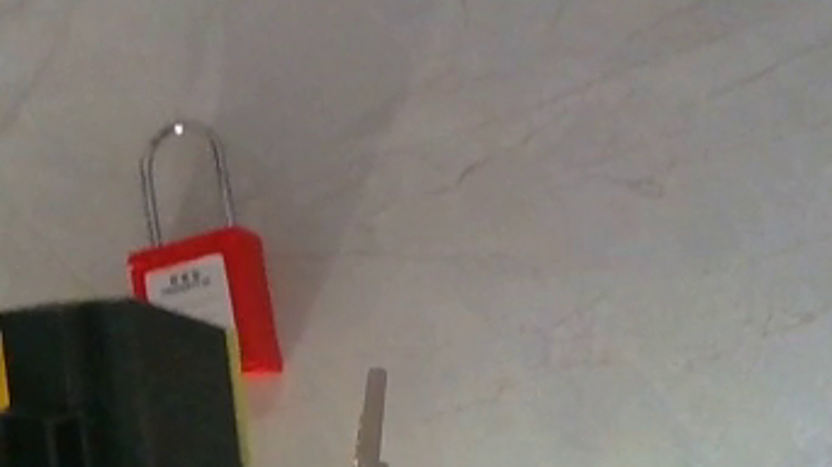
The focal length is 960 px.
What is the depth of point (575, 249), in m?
0.274
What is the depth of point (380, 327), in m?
0.289
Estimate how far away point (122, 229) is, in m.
0.324
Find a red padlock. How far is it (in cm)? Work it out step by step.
Location: (208, 276)
Edge pixels: (129, 264), (260, 242)
Span in pixels = sqrt((260 - 129)**2 + (264 - 242)**2) = 133 px
Real span ~ 4.2 cm
Depth = focal length * real span / span in pixels = 960 * 4.2 / 133 = 30.3 cm
